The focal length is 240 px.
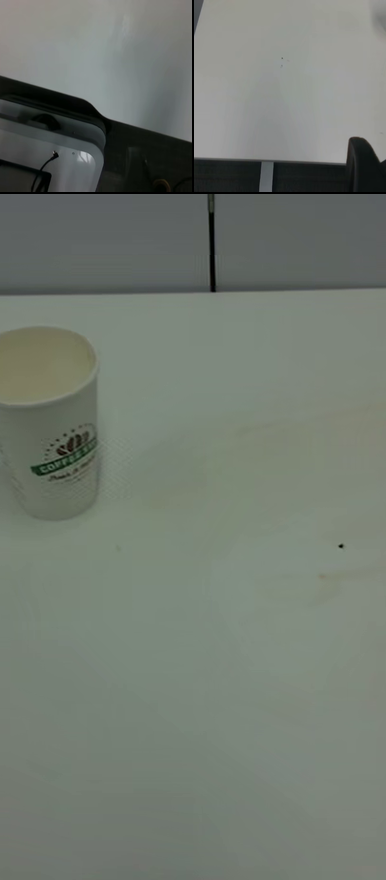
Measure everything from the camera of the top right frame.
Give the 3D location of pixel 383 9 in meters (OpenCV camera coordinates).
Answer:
(0.238, -0.221, 0.634)

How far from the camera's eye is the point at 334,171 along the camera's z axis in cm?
123.2

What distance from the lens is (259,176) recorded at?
1.241m

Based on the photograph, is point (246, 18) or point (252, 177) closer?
point (246, 18)

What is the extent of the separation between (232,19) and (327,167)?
895 millimetres

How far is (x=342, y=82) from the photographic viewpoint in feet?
1.763

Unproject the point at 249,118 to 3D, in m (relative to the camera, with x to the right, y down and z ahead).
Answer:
(-0.084, 0.046, 0.502)

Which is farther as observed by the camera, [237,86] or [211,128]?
[237,86]

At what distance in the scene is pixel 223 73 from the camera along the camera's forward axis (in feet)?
1.811

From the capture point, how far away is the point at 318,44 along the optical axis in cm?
58.6

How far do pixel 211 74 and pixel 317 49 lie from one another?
0.815ft

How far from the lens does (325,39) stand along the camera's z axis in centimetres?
59.2

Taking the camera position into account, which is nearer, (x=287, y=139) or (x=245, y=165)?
(x=287, y=139)

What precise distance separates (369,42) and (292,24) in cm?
19.2

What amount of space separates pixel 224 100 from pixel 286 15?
0.274 metres

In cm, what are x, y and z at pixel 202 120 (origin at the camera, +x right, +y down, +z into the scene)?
(-17.8, 5.1, 50.1)

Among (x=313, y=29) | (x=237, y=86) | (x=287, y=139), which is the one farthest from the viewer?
(x=313, y=29)

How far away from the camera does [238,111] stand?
50.9 cm

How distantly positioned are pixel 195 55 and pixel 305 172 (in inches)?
34.07

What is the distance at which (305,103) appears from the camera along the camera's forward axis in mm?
515

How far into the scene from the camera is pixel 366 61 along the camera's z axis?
22.09 inches

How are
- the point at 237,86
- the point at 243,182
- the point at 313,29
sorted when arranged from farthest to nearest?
the point at 243,182, the point at 313,29, the point at 237,86

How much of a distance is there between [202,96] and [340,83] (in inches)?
11.73
